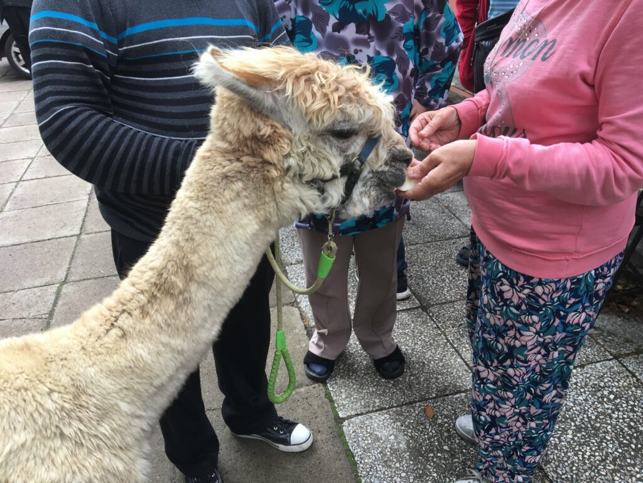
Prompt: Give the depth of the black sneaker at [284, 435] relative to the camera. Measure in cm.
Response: 172.4 centimetres

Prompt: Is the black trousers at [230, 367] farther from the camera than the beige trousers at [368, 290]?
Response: no

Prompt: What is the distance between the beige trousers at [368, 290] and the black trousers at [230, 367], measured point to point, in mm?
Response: 556 millimetres

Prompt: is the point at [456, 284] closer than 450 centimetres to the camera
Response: yes

